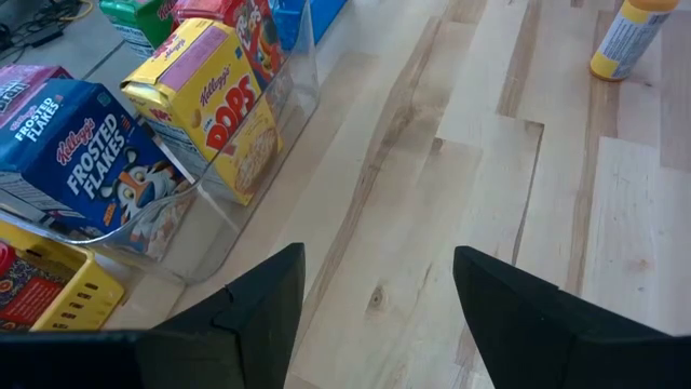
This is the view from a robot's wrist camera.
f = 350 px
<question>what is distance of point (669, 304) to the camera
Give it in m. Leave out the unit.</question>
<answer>0.22</answer>
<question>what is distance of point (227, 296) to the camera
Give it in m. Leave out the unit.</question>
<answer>0.07</answer>
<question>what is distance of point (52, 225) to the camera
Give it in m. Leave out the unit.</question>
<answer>0.22</answer>
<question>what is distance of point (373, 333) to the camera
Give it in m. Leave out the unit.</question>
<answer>0.24</answer>
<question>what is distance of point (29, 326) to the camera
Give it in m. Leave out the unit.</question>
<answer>0.23</answer>
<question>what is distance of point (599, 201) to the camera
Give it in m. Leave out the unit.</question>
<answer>0.27</answer>
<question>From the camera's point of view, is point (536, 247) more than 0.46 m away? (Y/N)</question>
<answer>N.</answer>
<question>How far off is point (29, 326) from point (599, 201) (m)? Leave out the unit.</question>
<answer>0.41</answer>
